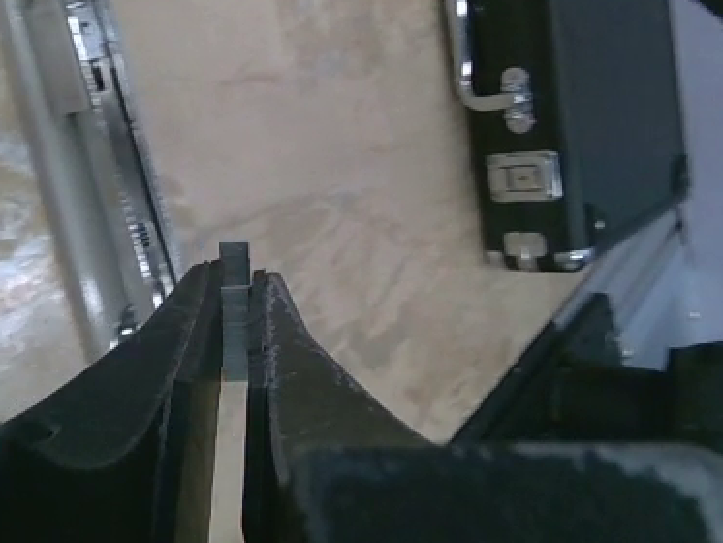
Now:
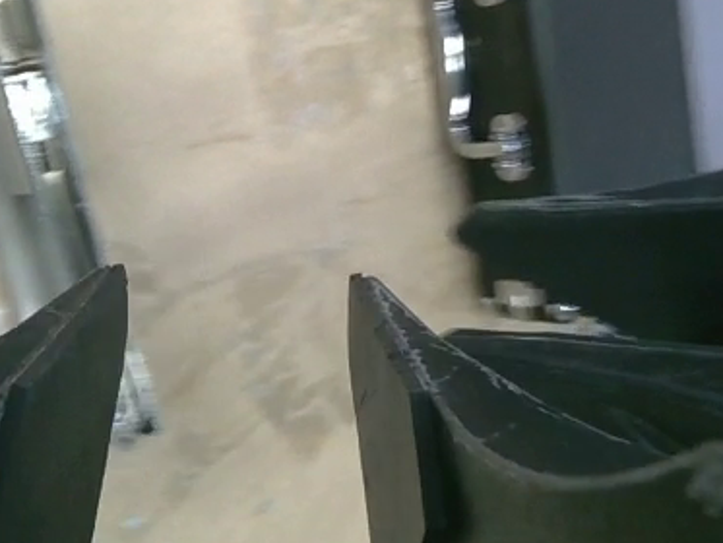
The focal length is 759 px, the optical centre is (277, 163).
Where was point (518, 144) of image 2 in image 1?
[526, 96]
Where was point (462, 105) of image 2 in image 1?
[470, 60]
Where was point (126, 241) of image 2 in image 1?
[166, 174]
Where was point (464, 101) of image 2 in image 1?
[470, 57]
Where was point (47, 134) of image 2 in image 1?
[100, 53]
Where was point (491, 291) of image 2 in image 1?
[499, 244]
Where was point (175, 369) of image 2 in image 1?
hidden
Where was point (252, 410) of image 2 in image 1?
hidden
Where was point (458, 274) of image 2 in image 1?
[465, 227]
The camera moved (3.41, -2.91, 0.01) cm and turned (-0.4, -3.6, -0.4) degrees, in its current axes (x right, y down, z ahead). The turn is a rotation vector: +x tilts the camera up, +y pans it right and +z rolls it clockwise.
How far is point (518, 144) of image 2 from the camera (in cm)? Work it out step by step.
Same point in image 1: (526, 96)
Lens distortion: small
Without the rotation = (526, 96) rotated by (0.4, 3.6, 0.4) degrees = (581, 91)
Disparity in x = 581 - 518 = 63 px
Pixels from centre = 581 - 277 = 304 px
Depth = (focal length * move right - pixels from centre * move ahead) / disparity = (759 * 3.41 - 304 * 0.01) / 63 = (2588.19 - 3.04) / 63 = 2585.15 / 63 = 41.0 cm
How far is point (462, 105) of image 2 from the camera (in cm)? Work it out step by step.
Same point in image 1: (470, 60)
Lens distortion: small
Without the rotation = (470, 60) rotated by (0.4, 3.6, 0.4) degrees = (523, 54)
Disparity in x = 523 - 462 = 61 px
Pixels from centre = 523 - 277 = 246 px
Depth = (focal length * move right - pixels from centre * move ahead) / disparity = (759 * 3.41 - 246 * 0.01) / 61 = (2588.19 - 2.46) / 61 = 2585.73 / 61 = 42.4 cm
